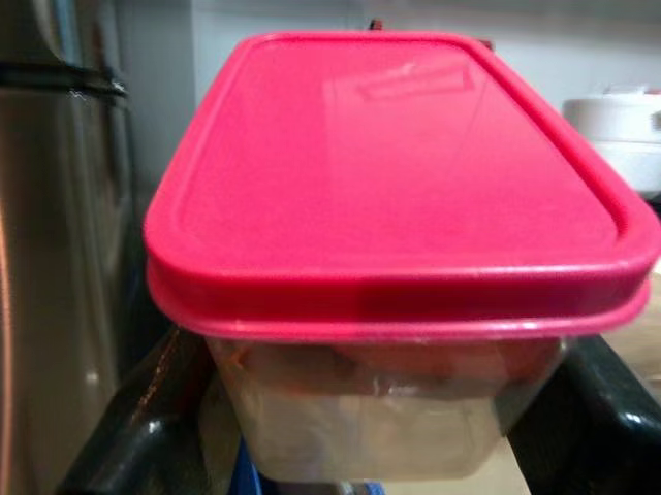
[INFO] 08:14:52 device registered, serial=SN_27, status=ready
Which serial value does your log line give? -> The serial value in the log is SN_27.
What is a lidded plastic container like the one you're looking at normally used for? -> Storing food
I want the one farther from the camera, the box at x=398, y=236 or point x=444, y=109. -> point x=444, y=109
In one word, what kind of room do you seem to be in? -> Kitchen
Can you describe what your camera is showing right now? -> I see a clear plastic container with a bright pink lid held up close between two dark gripper fingers, with a shiny metallic surface on the left and a white object in the background on the right.
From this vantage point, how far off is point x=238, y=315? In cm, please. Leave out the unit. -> 5.1
